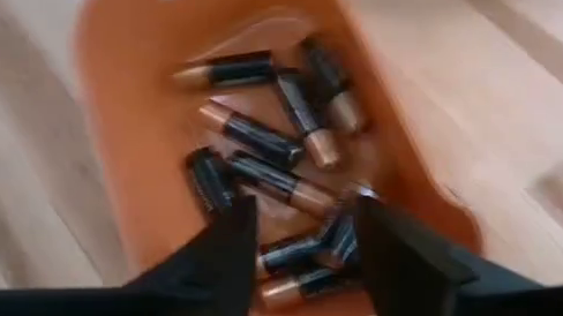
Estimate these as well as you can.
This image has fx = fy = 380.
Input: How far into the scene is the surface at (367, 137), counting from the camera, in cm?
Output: ~16.3 centimetres
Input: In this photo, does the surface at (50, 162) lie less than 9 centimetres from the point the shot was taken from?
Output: No
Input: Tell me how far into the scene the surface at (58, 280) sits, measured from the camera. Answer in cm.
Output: ~19.0 centimetres
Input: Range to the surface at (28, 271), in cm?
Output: ~19.4 centimetres
